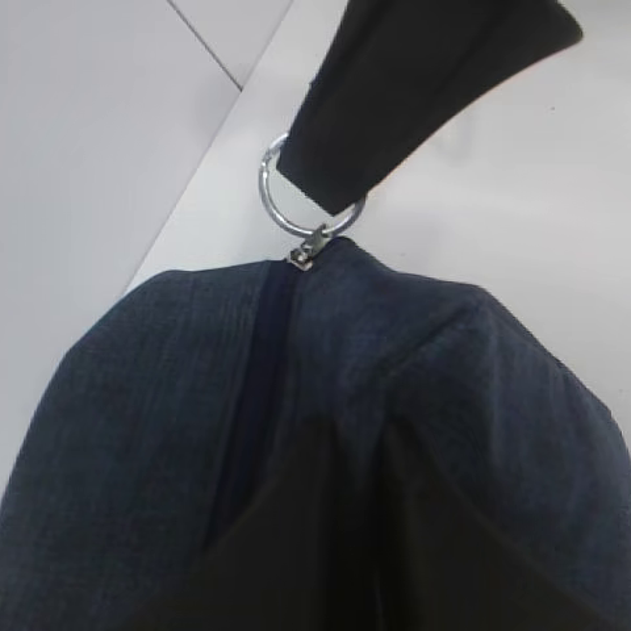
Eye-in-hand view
Compared with the fingertips, the fabric at (406, 509) sits off to the side by 0.6 centimetres right.
